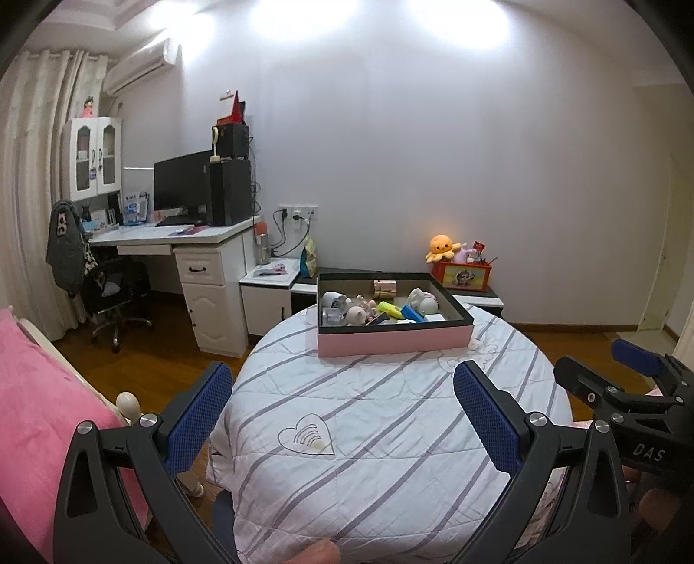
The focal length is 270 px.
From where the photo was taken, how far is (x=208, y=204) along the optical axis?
4.236 feet

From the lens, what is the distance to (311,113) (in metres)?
1.35

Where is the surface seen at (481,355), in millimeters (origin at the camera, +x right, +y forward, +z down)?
(254, 425, 127)

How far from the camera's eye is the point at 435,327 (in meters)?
0.43

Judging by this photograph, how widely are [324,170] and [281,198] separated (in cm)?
32.0

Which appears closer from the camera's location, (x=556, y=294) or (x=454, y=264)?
(x=454, y=264)

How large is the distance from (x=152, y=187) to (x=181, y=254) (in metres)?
1.04

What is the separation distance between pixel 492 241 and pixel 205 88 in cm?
221.4

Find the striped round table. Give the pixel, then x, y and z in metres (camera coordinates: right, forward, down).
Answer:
[368, 426], at (0.035, 0.300, 0.176)

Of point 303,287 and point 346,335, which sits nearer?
point 346,335

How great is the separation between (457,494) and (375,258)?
151.4 centimetres

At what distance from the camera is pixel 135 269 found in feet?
4.95

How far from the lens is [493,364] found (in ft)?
1.31

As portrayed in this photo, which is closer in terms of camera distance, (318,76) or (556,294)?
(318,76)

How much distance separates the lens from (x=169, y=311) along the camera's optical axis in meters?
1.87

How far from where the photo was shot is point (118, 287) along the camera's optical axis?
1.32 meters

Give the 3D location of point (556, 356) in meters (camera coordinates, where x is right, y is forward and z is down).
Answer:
(1.518, 1.381, 0.500)

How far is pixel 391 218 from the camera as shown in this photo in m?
1.55
